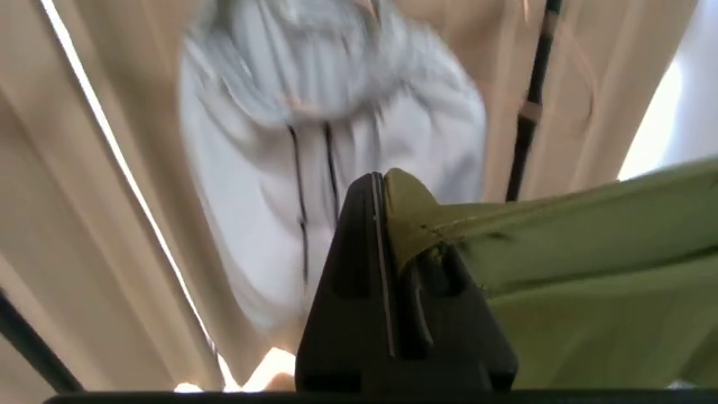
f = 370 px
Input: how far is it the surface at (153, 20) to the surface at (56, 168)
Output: 24.5 cm
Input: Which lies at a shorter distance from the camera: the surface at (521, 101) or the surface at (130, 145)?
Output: The surface at (130, 145)
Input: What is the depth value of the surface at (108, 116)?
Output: 47.8 cm
